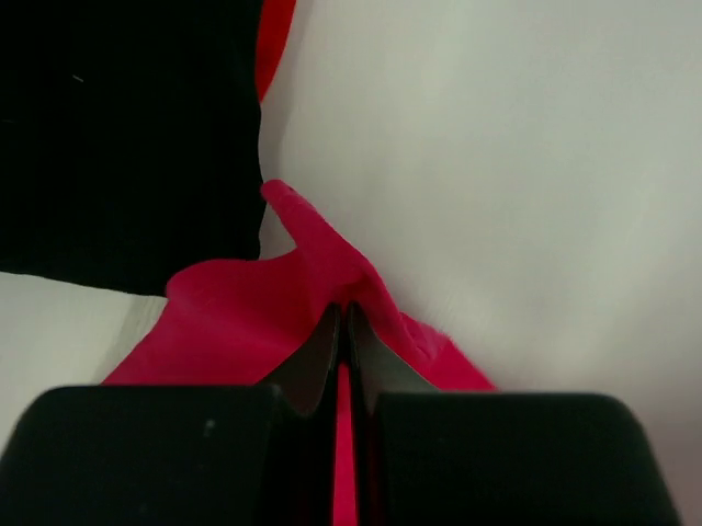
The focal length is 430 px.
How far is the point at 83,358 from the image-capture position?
0.922 feet

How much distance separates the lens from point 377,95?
28.9 centimetres

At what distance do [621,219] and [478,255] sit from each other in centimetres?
11.7

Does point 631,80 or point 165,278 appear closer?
point 165,278

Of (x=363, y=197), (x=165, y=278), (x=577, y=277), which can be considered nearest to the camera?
(x=165, y=278)

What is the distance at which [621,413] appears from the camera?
0.034m

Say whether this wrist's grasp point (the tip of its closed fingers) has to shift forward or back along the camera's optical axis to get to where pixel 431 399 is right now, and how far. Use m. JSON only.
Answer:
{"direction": "back", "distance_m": 0.114}

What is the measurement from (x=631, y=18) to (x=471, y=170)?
162 mm

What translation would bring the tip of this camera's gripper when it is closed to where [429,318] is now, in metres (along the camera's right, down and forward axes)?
(0.059, 0.020, 0.162)

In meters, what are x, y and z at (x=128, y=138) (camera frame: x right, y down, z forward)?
(-0.103, -0.059, 0.197)

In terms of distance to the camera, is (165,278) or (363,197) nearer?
(165,278)

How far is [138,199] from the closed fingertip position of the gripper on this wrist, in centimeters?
12.6

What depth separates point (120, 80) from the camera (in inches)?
7.50

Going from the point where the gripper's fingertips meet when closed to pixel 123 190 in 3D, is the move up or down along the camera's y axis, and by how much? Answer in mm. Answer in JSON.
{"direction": "up", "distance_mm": 54}

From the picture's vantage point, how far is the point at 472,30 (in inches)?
11.50

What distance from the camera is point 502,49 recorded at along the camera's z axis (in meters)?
0.297

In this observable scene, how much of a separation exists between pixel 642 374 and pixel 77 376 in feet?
1.374

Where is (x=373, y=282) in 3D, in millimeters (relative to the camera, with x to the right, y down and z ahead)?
(7, 5, 134)

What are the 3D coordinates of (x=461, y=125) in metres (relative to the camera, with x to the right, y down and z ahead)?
(0.076, -0.097, 0.299)

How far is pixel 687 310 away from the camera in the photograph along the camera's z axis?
1.119ft

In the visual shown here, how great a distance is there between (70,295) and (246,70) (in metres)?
0.183

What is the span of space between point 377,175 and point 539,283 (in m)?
0.145

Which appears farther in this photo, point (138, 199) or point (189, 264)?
point (189, 264)

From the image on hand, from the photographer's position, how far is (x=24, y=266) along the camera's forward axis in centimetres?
23.2

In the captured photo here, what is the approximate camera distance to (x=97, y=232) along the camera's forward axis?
0.696 feet

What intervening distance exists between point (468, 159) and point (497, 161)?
21mm

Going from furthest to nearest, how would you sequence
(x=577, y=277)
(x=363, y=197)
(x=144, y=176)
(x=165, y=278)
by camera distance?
1. (x=577, y=277)
2. (x=363, y=197)
3. (x=165, y=278)
4. (x=144, y=176)
